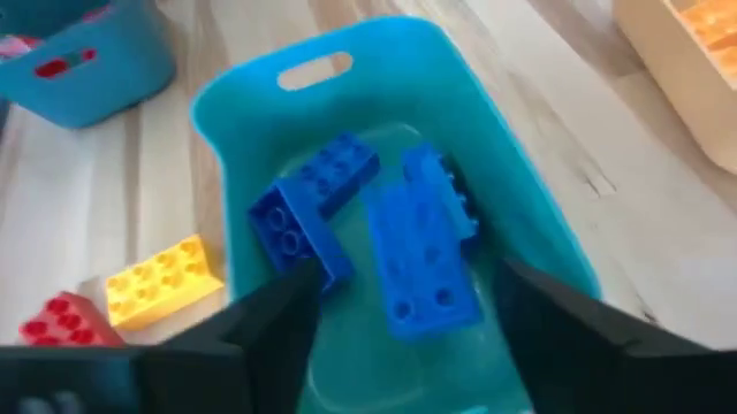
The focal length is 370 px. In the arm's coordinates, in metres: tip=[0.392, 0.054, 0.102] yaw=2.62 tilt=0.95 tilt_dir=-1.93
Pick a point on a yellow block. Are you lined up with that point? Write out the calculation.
Yellow block: at (169, 281)
Spot straight below the gripper: (430, 328)
Gap right in the picture ~ -0.153 m
Gap up in the picture ~ 0.039 m
Picture right, in the arm's axes = (cos(yaw), sin(yaw)) = (cos(2.62), sin(2.62)) = (-0.867, 0.498)
Picture up, in the arm's axes = (-sin(yaw), cos(yaw)) = (-0.498, -0.867)
Move = gap right * picture right + gap up * picture up = -0.153 * (-0.867, 0.498) + 0.039 * (-0.498, -0.867) = (0.113, -0.110) m
Target = tip + move = (0.392, 0.054) + (0.113, -0.110) = (0.505, -0.056) m
Length of the move = sqrt(0.113**2 + (-0.110)**2) = 0.158 m
Lined up (within 0.02 m)? 0.158 >= 0.02, so no
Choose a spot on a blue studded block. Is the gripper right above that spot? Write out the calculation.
Blue studded block: at (431, 303)
Spot straight below the gripper: (430, 328)
Gap right in the picture ~ 0.002 m
Gap up in the picture ~ 0.011 m
Picture right, in the arm's axes = (cos(yaw), sin(yaw)) = (cos(2.62), sin(2.62)) = (-0.867, 0.498)
Picture up, in the arm's axes = (-sin(yaw), cos(yaw)) = (-0.498, -0.867)
Move = gap right * picture right + gap up * picture up = 0.002 * (-0.867, 0.498) + 0.011 * (-0.498, -0.867) = (-0.007, -0.009) m
Target = tip + move = (0.392, 0.054) + (-0.007, -0.009) = (0.385, 0.045) m
Length of the move = sqrt((-0.007)**2 + (-0.009)**2) = 0.011 m
Lined up (within 0.02 m)? 0.011 < 0.02, so yes
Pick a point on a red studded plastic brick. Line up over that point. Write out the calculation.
Red studded plastic brick: at (70, 323)
Spot straight below the gripper: (430, 328)
Gap right in the picture ~ -0.212 m
Gap up in the picture ~ 0.017 m
Picture right, in the arm's axes = (cos(yaw), sin(yaw)) = (cos(2.62), sin(2.62)) = (-0.867, 0.498)
Picture up, in the arm's axes = (-sin(yaw), cos(yaw)) = (-0.498, -0.867)
Move = gap right * picture right + gap up * picture up = -0.212 * (-0.867, 0.498) + 0.017 * (-0.498, -0.867) = (0.175, -0.120) m
Target = tip + move = (0.392, 0.054) + (0.175, -0.120) = (0.567, -0.066) m
Length of the move = sqrt(0.175**2 + (-0.120)**2) = 0.212 m
Already lined up (within 0.02 m)? 0.212 >= 0.02, so no
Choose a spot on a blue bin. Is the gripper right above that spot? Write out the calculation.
Blue bin: at (111, 47)
Spot straight below the gripper: (430, 328)
Gap right in the picture ~ -0.229 m
Gap up in the picture ~ 0.220 m
Picture right, in the arm's axes = (cos(yaw), sin(yaw)) = (cos(2.62), sin(2.62)) = (-0.867, 0.498)
Picture up, in the arm's axes = (-sin(yaw), cos(yaw)) = (-0.498, -0.867)
Move = gap right * picture right + gap up * picture up = -0.229 * (-0.867, 0.498) + 0.220 * (-0.498, -0.867) = (0.089, -0.305) m
Target = tip + move = (0.392, 0.054) + (0.089, -0.305) = (0.481, -0.251) m
Length of the move = sqrt(0.089**2 + (-0.305)**2) = 0.318 m
Lined up (within 0.02 m)? 0.318 >= 0.02, so no
